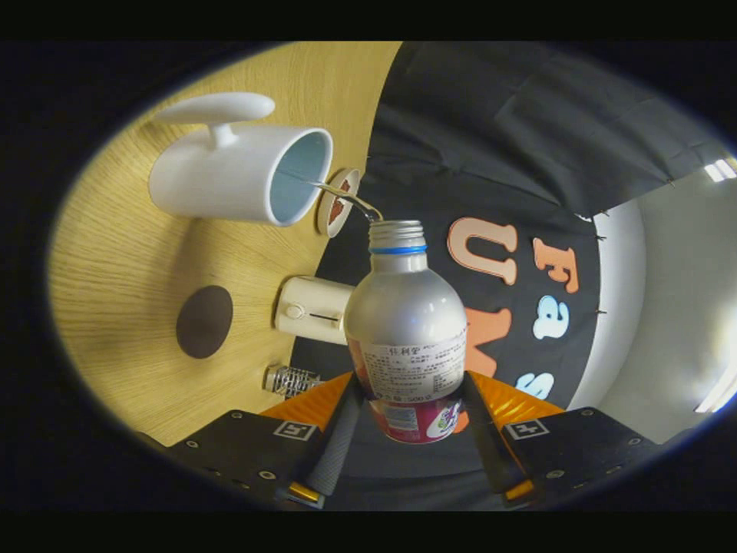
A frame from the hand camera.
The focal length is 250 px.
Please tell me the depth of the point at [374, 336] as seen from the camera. Roughly 10.6 centimetres.
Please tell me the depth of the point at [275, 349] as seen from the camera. Roughly 57.1 centimetres.
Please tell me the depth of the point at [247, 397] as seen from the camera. Roughly 43.4 centimetres.
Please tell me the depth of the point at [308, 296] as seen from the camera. Roughly 48.8 centimetres.
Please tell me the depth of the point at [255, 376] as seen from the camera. Roughly 46.7 centimetres.
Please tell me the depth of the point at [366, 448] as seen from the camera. Roughly 76.0 centimetres.
